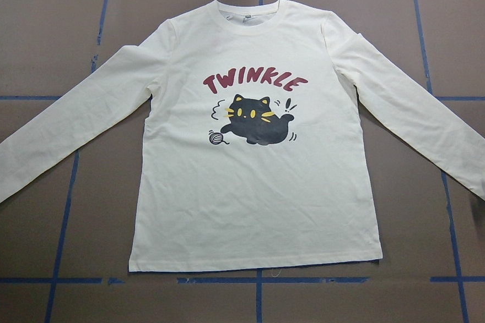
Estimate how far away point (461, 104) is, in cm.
90.0
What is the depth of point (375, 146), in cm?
86.0
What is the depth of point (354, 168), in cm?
83.8
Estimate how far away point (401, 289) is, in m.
0.756
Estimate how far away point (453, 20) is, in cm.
98.5
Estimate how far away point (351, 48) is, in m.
0.932
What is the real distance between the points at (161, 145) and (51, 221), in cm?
26.8
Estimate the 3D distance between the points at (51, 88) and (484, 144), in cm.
99.8
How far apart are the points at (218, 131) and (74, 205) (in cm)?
33.7
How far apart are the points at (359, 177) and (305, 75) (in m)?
0.275
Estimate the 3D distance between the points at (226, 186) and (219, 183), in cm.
1.7
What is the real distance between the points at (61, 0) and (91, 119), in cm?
36.3
